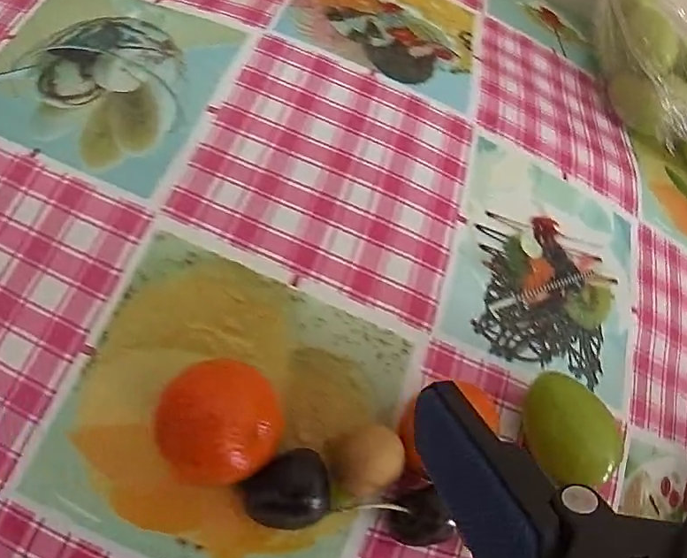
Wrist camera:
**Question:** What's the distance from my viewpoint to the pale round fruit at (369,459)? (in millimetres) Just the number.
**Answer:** 177

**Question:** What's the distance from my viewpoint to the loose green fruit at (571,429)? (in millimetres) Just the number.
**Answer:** 197

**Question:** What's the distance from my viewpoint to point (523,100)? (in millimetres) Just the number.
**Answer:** 312

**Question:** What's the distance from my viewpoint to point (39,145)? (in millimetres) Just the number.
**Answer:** 202

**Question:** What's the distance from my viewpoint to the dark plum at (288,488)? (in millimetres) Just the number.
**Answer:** 163

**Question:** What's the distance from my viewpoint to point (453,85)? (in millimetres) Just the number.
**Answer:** 295

